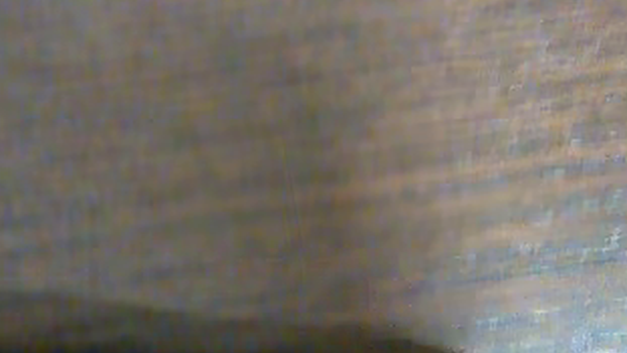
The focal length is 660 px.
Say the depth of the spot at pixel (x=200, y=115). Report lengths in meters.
0.104 m
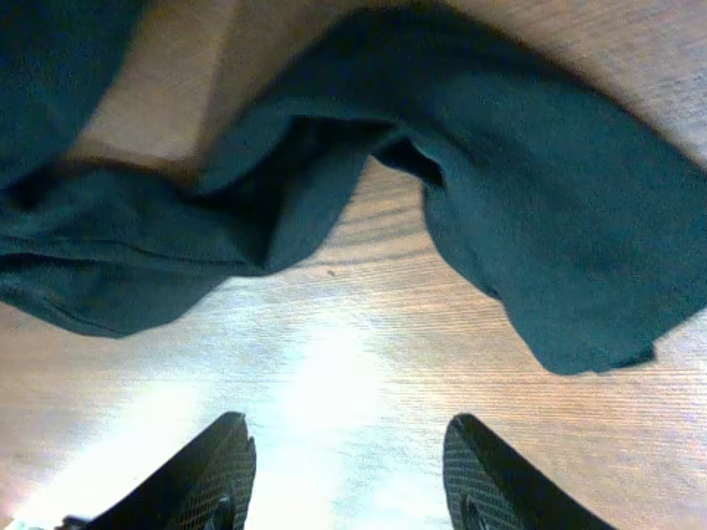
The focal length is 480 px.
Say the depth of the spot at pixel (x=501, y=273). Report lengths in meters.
0.184 m
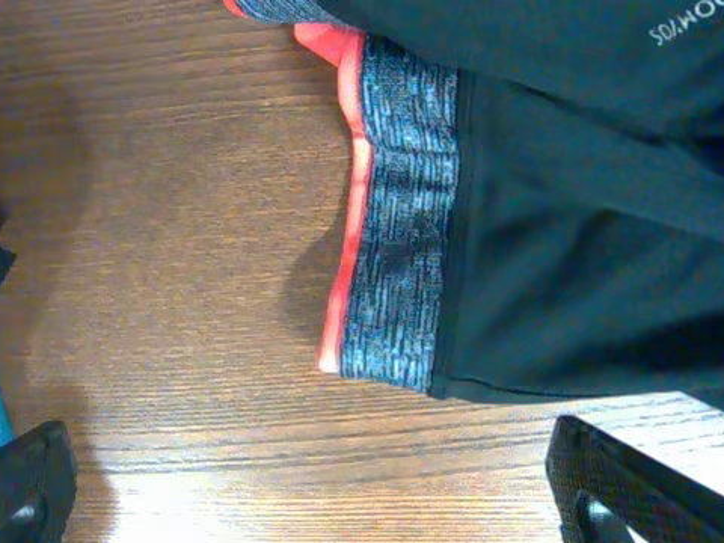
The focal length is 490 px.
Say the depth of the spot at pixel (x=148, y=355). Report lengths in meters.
0.223 m
